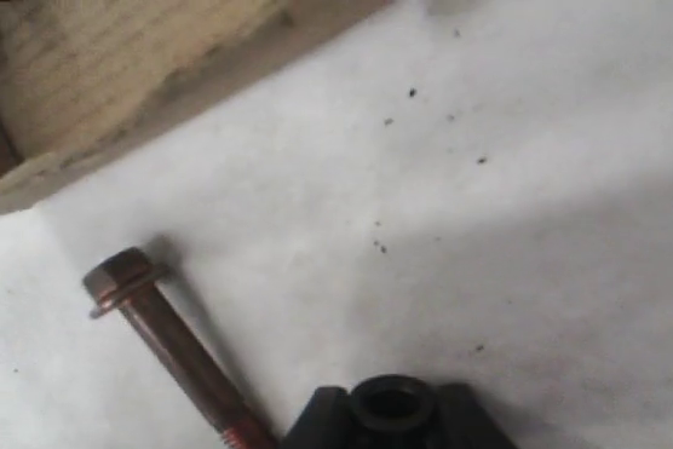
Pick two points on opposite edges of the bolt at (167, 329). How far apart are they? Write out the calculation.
Real size ≈ 5.7 cm
Edge pixels: (100, 264), (269, 430)
Size in the image = √((269 − 100)² + (430 − 264)²) = 237 px
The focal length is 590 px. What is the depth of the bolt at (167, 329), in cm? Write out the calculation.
Depth = focal length × real size / size in the image = 590 × 5.7 / 237 = 14.2 cm
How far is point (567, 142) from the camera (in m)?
0.10
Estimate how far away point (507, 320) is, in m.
0.11
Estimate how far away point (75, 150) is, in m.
0.10
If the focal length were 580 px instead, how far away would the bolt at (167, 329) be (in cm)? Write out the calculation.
Depth = focal length × real size / size in the image = 580 × 5.7 / 237 = 13.9 cm
